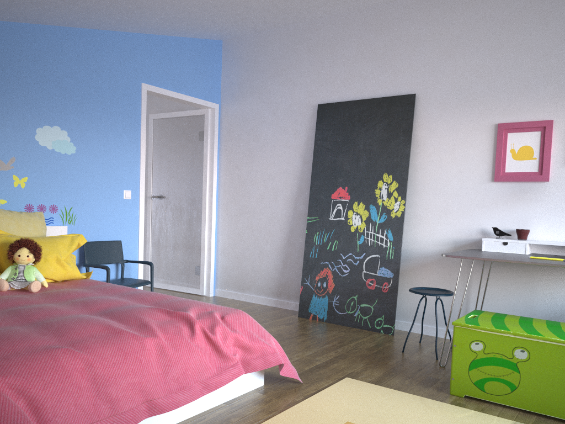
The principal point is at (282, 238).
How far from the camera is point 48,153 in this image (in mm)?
3871

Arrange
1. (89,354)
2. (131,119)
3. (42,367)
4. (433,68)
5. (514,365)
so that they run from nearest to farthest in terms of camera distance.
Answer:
(42,367)
(89,354)
(514,365)
(433,68)
(131,119)

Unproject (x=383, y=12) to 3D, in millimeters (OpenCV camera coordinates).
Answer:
(877, -1972, 4257)

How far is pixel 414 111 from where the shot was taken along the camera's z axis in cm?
407

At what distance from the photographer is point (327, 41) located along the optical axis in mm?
4590

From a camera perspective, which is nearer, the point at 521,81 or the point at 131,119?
the point at 521,81

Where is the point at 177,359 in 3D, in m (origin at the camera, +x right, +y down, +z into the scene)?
(-0.47, 0.54, 2.21)

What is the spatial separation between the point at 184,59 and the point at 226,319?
10.9 feet

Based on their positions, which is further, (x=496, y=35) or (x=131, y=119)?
(x=131, y=119)

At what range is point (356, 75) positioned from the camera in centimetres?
443

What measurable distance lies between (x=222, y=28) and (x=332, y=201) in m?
1.97

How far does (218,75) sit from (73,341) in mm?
4006

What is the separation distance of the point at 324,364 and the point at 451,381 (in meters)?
0.82

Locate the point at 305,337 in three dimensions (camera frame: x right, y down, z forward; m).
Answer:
(0.19, 0.78, 3.89)

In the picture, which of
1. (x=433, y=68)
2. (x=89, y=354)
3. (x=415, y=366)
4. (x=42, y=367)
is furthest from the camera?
(x=433, y=68)

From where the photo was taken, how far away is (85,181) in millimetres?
4146

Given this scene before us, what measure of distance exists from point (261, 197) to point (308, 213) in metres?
0.70

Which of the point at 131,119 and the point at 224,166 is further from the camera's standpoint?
the point at 224,166

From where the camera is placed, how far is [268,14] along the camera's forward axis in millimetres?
4234

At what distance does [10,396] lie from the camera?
5.43 feet

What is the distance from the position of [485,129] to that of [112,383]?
3.25 m

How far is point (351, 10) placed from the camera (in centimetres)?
440

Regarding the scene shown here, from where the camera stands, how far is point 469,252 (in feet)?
11.4
